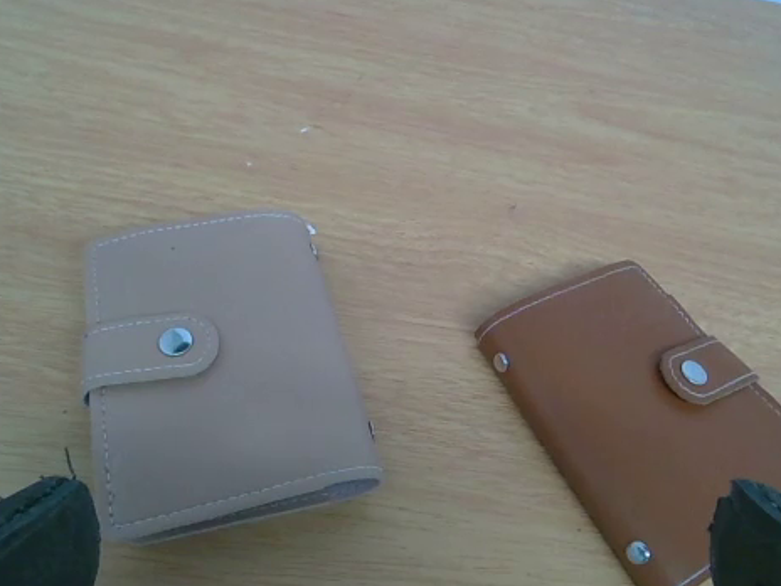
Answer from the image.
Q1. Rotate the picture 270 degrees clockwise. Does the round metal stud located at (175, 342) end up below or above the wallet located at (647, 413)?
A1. below

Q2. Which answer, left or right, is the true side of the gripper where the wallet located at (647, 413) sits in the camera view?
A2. right

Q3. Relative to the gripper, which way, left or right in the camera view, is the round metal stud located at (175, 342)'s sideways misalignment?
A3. left

